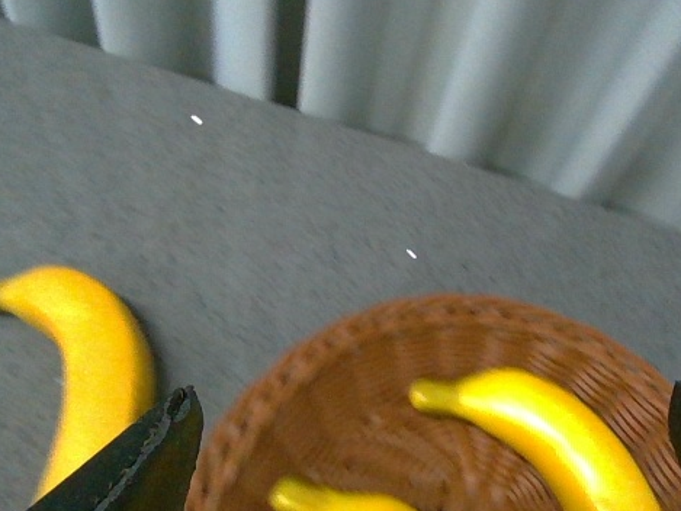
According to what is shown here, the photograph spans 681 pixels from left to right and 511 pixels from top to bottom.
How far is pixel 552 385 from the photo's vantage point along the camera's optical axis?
286 mm

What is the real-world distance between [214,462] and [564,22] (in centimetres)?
36.9

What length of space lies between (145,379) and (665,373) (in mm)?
313

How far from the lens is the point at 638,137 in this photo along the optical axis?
44.0 cm

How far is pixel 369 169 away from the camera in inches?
17.52

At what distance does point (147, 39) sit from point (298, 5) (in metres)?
0.14

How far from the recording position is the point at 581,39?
0.41 metres

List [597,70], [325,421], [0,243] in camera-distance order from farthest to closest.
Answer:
[597,70]
[0,243]
[325,421]

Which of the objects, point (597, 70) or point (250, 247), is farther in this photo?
point (597, 70)

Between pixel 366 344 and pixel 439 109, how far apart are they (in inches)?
10.05

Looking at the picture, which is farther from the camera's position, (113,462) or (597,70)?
(597,70)

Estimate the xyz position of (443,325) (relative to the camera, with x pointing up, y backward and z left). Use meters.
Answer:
(-0.035, -0.286, -0.052)

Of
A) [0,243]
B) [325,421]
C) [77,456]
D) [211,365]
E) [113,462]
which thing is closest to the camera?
[113,462]

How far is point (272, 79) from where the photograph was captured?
0.48 m

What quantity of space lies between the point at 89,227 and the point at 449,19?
285mm

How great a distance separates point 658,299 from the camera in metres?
0.40

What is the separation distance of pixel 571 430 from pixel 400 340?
9.3cm

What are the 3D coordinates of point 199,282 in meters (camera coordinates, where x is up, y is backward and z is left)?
(-0.017, -0.357, 0.085)

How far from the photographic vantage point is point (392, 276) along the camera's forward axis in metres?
0.38

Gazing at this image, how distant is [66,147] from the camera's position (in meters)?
0.41

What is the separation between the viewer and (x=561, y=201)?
45.3 cm

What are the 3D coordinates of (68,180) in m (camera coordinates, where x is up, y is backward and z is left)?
(0.050, -0.395, 0.181)

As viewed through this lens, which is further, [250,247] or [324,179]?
[324,179]
